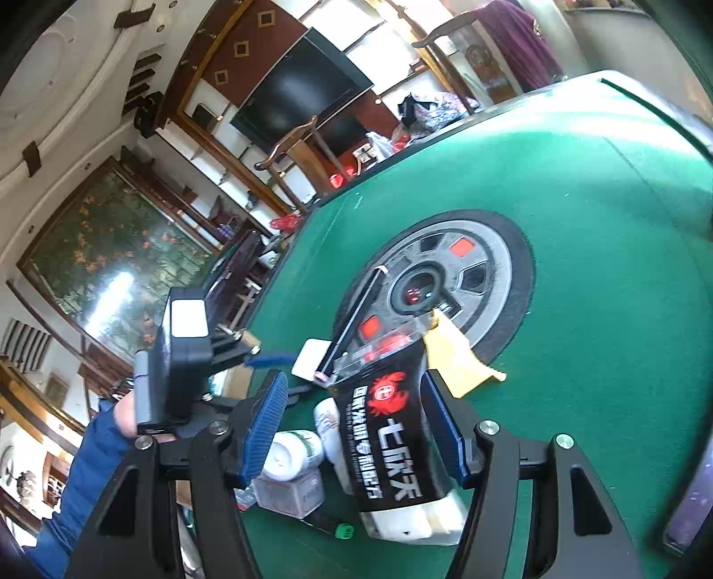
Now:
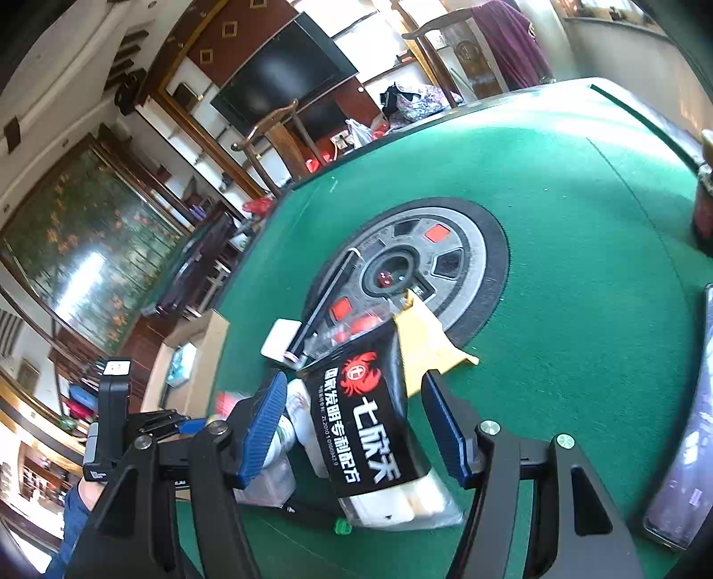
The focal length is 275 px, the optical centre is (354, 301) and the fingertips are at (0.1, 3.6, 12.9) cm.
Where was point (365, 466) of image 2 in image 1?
[387, 484]
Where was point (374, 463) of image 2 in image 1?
[397, 482]
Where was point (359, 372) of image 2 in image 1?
[387, 392]
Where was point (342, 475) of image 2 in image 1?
[365, 491]
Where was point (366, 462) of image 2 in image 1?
[388, 481]
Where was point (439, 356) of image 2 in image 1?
[466, 374]
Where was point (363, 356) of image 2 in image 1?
[392, 375]
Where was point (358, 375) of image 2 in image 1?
[386, 395]
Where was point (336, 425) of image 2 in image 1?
[362, 443]
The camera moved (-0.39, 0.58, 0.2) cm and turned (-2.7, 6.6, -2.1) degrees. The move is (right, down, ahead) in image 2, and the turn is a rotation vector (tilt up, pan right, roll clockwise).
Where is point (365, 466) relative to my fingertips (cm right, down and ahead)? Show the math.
In image 1: (387, 484)
Lens distortion: too large to triangulate
Estimated depth ≈ 12.1 cm
Right of the camera ≈ 0.6 cm
Down from the camera ≈ 8.3 cm
From the fingertips = (right, down, depth) - fingertips = (0.6, 8.3, 12.1) - (0.1, 3.6, 12.9) = (0.5, 4.7, -0.8) cm
If I closed now, would that point be between the fingertips? no
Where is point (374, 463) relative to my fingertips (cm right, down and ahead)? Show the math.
In image 1: (397, 482)
Lens distortion: too large to triangulate
Estimated depth ≈ 12.0 cm
Right of the camera ≈ 1.0 cm
Down from the camera ≈ 8.1 cm
From the fingertips = (right, down, depth) - fingertips = (1.0, 8.1, 12.0) - (0.1, 3.6, 12.9) = (0.9, 4.5, -0.9) cm
If I closed now, would that point be between the fingertips? no
